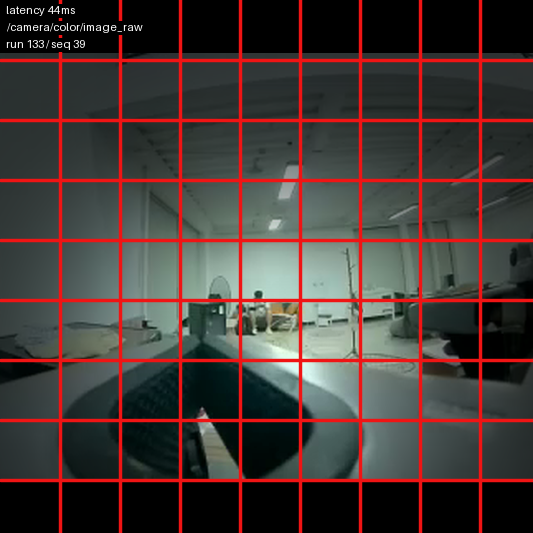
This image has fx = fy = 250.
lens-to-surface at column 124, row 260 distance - 2.1m.
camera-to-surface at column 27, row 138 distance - 0.8m.
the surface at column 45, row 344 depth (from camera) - 0.6m.
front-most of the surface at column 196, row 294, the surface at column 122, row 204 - The surface at column 122, row 204.
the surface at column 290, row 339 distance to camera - 5.2m.
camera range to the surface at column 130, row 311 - 2.2m.
